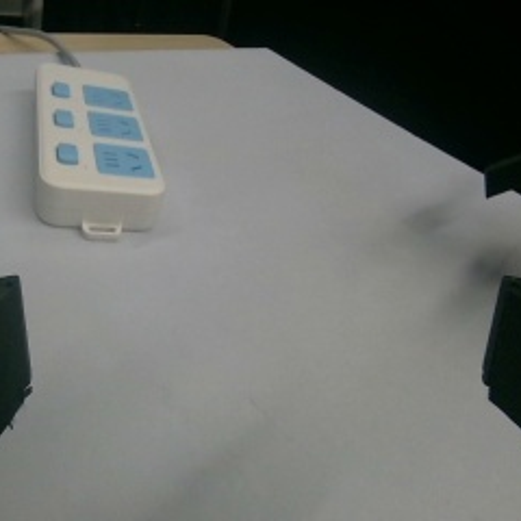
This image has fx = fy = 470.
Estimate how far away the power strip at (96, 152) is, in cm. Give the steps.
True span ≈ 7.0 cm
Edges: (38, 151), (153, 153)
Apparent span = √((153 - 38)² + (153 - 151)²) = 115 px
Distance from the camera = focal length · true span / apparent span = 470 · 7.0 / 115 = 28.6 cm
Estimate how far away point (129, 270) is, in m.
0.26
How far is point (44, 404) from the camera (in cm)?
18.7
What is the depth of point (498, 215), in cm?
46.8
